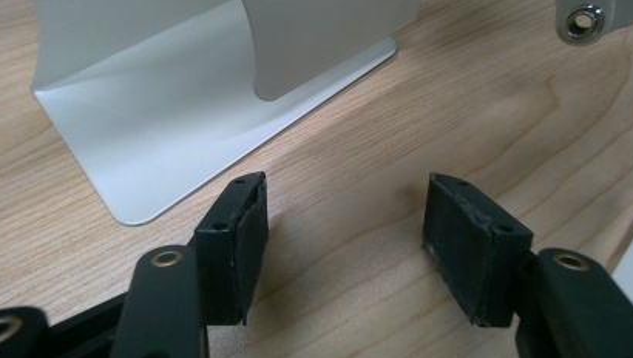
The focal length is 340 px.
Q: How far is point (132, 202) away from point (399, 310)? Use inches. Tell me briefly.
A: Just about 3.7 inches.
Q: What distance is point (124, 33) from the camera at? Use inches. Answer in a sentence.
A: I'd estimate 5.9 inches.
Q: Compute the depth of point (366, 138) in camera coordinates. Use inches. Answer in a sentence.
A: It's 5.1 inches away.
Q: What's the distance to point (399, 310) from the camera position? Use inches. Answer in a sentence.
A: Its depth is about 3.8 inches.
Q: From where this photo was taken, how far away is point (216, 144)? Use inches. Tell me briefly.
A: Somewhere near 5.0 inches.
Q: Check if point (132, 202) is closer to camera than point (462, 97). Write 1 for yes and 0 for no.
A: 1
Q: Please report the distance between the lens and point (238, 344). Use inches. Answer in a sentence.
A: Point (238, 344) sits about 3.6 inches away.
